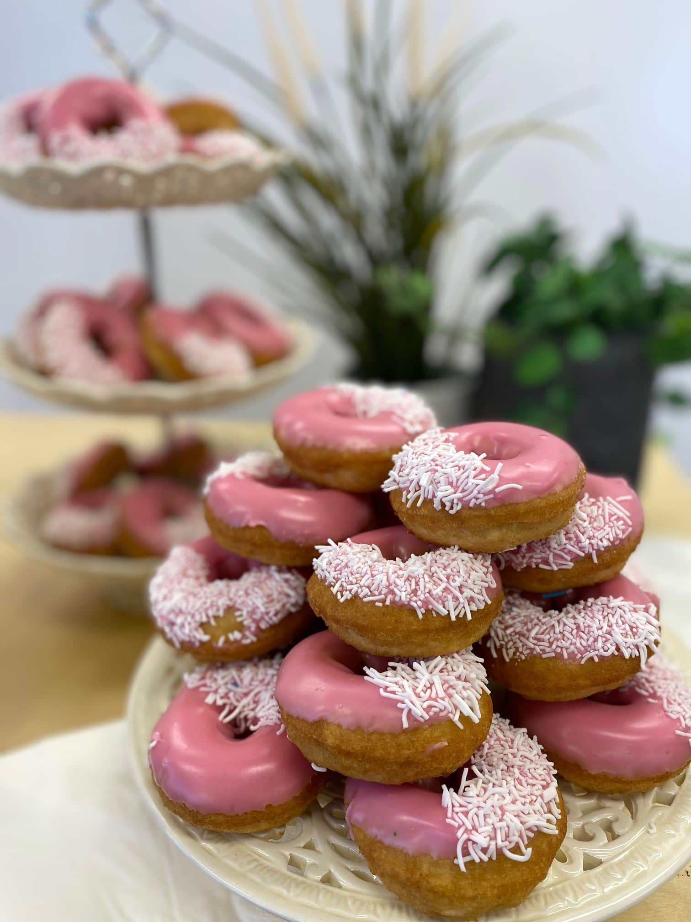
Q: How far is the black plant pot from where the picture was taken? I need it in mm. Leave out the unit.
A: 818
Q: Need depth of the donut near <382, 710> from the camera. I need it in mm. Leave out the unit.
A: 453
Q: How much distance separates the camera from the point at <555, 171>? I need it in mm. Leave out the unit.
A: 1112
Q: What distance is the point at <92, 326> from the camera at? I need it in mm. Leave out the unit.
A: 731
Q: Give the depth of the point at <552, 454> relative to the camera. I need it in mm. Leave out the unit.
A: 476
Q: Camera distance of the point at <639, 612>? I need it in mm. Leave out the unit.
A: 490
